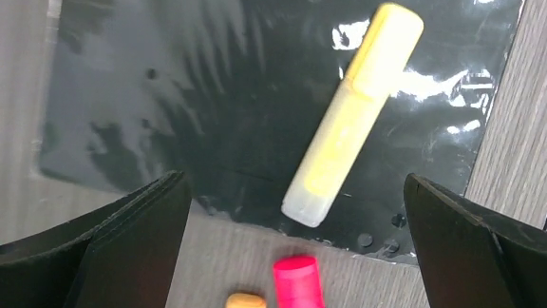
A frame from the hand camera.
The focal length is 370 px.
Q: In a horizontally mirrored copy of this shot, the yellow-capped highlighter at (395, 28) sits on which side of the pink-and-black highlighter at (296, 274), left or right?
A: Left.
Q: If someone viewed this photo upside down, would the yellow-capped highlighter at (395, 28) look lower than the pink-and-black highlighter at (296, 274) to them?
A: Yes.
Q: Which of left or right would make the claim 'the yellow-capped highlighter at (395, 28) isn't on the gripper's ___' a lie, judging by the camera view?
A: Right.
